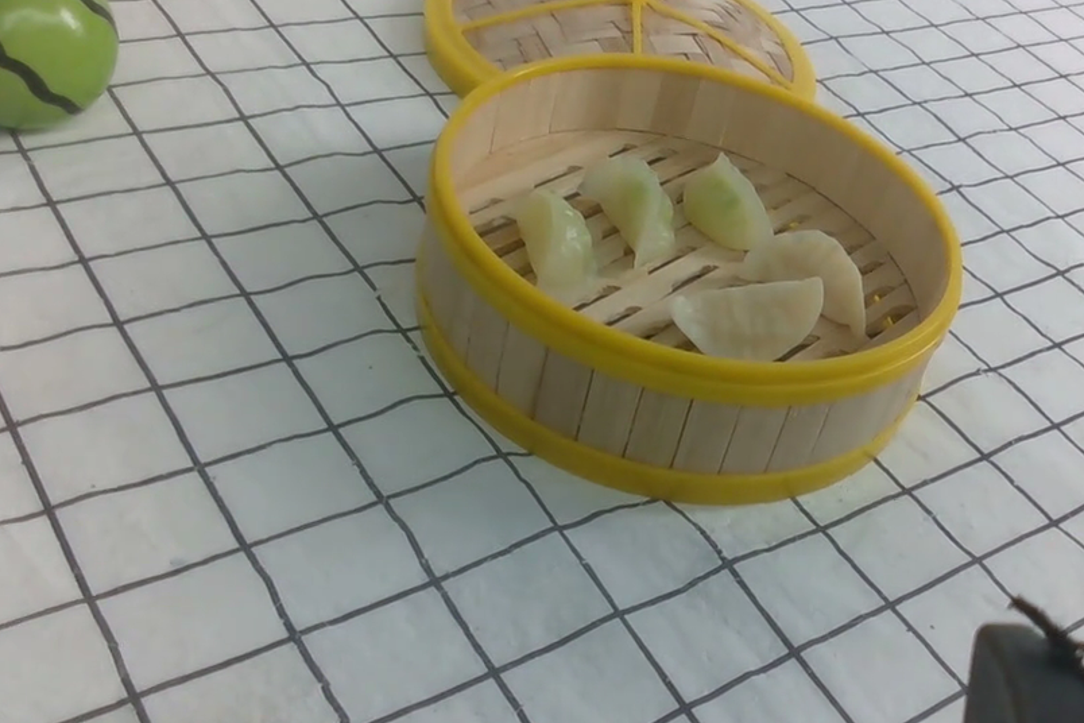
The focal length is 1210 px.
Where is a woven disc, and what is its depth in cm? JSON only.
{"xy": [542, 2], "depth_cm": 67.2}
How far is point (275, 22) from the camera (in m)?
0.646
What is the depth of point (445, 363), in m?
0.473
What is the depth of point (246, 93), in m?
0.591
